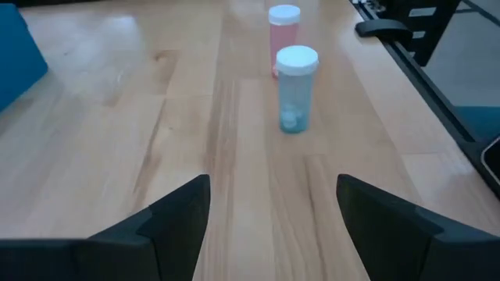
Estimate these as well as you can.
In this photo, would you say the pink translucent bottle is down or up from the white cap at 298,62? up
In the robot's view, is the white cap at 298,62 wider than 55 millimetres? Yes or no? no
